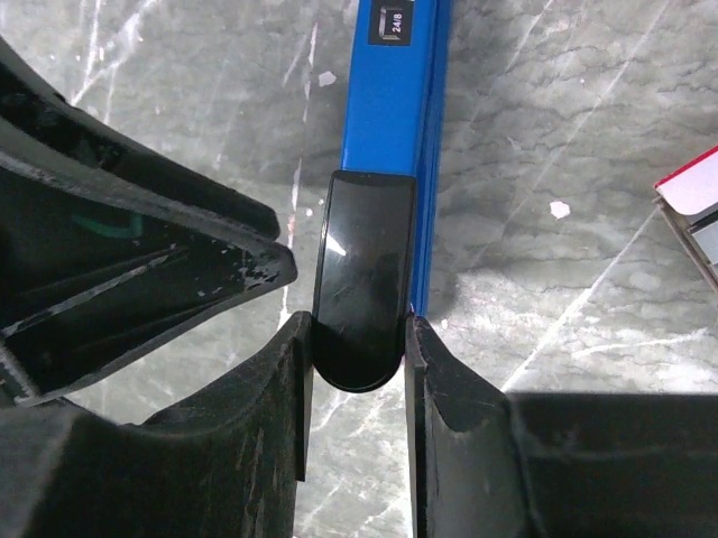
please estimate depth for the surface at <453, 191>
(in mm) 196 millimetres
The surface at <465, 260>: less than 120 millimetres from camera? no
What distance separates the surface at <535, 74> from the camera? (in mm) 172 millimetres
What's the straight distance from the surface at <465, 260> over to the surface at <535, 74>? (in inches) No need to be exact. 3 inches
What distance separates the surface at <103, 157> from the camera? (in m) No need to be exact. 0.16 metres
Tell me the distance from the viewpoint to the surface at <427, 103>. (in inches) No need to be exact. 6 inches
